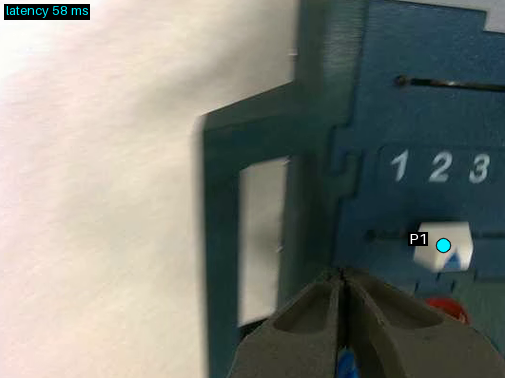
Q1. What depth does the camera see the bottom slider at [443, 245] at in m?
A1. 0.140

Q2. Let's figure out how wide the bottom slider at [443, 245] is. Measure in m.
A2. 0.019

